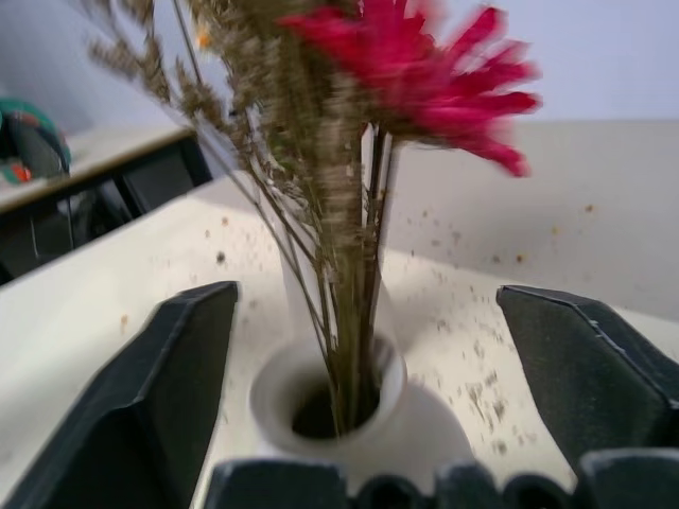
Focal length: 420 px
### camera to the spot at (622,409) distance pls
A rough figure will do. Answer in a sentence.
From the lens, the spot at (622,409) is about 6 centimetres away.

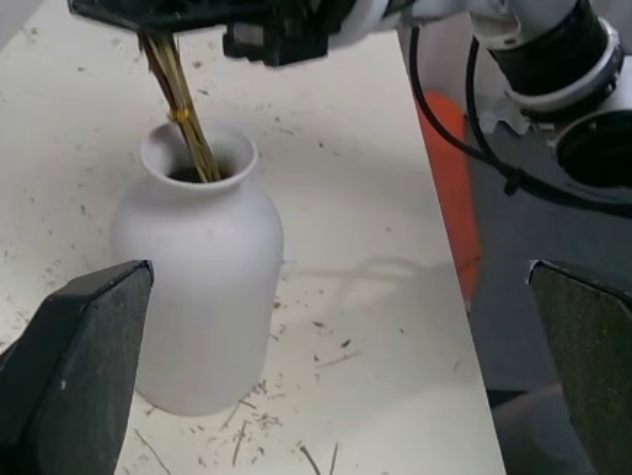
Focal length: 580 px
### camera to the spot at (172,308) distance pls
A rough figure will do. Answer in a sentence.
From the lens, the spot at (172,308) is about 22 centimetres away.

